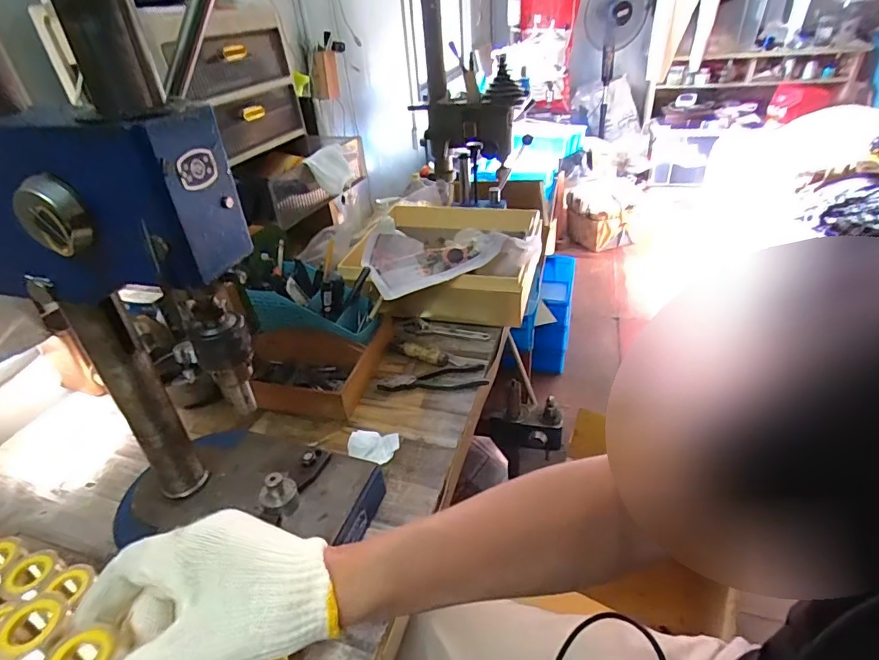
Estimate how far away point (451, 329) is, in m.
0.795
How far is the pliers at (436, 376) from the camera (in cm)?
70.2
